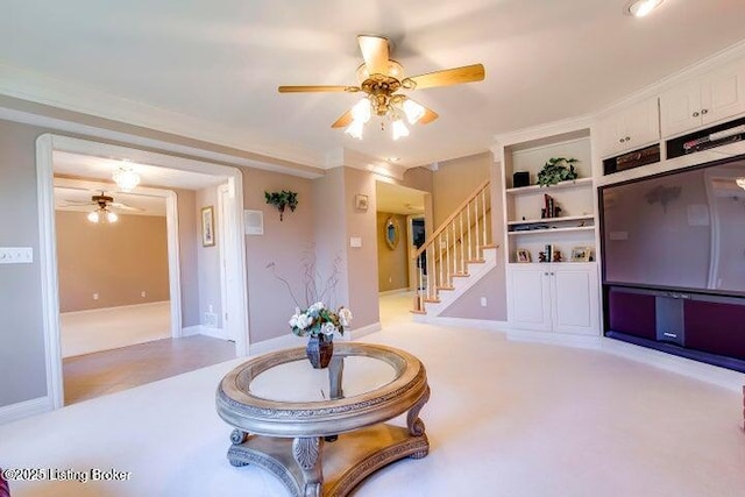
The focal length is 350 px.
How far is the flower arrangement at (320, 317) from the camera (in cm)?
209.6
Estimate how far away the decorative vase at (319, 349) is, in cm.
215.0
